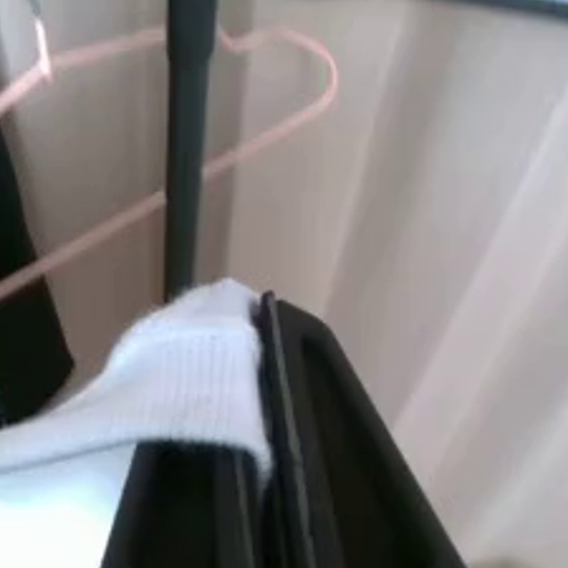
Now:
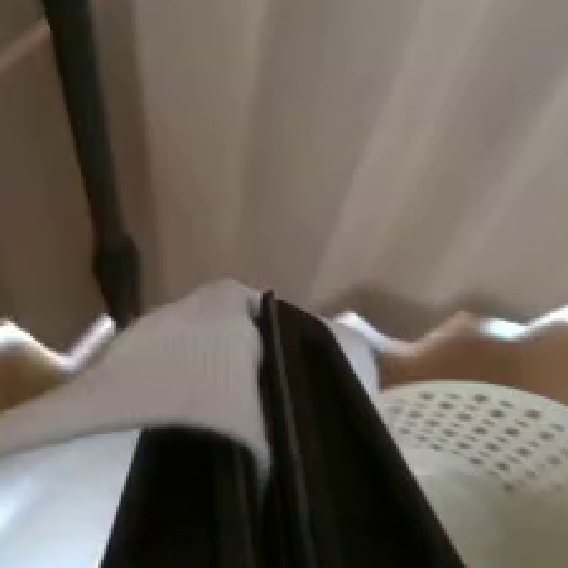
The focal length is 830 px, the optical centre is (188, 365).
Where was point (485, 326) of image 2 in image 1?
out of view
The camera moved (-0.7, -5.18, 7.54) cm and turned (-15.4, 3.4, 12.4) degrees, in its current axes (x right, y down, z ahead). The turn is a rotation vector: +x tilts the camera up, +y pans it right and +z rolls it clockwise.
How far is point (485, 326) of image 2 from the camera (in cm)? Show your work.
Match in image 1: out of view, so can't triangulate
Depth by eye ~ 136.5 cm
